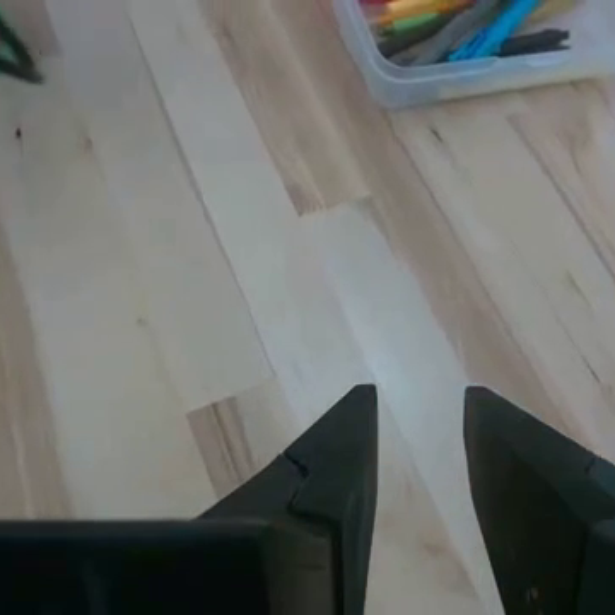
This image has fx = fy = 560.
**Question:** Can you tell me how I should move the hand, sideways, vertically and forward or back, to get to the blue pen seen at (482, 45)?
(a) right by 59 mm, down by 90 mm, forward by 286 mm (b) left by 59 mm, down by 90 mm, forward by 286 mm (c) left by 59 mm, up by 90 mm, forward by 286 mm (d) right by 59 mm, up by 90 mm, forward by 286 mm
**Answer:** d

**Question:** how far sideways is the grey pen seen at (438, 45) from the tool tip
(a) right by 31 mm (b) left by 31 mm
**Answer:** a

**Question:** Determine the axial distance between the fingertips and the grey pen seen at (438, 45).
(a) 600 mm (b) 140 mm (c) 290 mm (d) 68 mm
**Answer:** c

